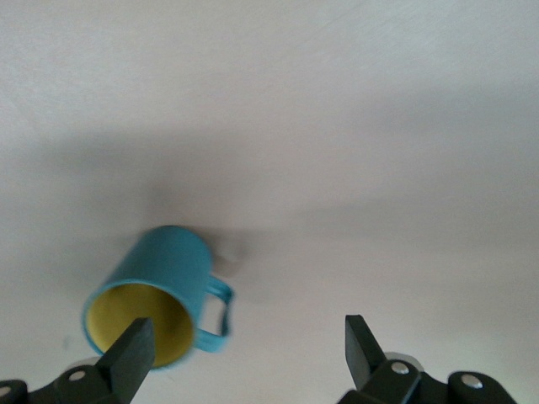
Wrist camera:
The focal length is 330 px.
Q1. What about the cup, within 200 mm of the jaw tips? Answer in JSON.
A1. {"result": true}

